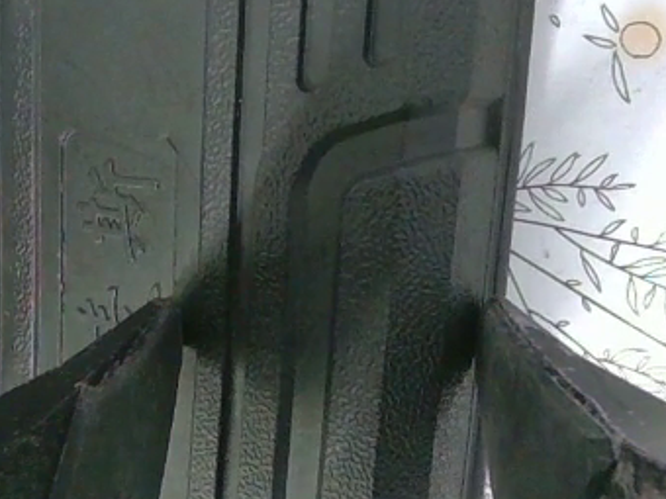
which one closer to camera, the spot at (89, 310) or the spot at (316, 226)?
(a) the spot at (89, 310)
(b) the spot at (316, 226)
(b) the spot at (316, 226)
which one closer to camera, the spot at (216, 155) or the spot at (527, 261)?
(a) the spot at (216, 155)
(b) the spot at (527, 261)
(a) the spot at (216, 155)
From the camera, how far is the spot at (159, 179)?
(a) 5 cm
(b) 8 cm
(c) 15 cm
(c) 15 cm
